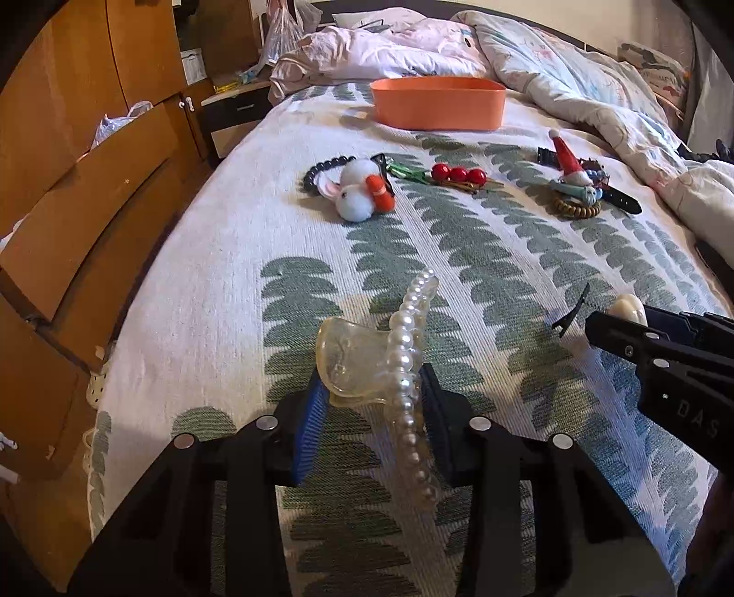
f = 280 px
The leaf-print bedspread seen at column 207, row 285 is at a depth of 17cm.
The spot at pixel column 526, row 399 is at a depth of 12cm.
The spot at pixel column 191, row 116 is at a depth of 103cm.
The spot at pixel column 288, row 458 is at a depth of 6cm.
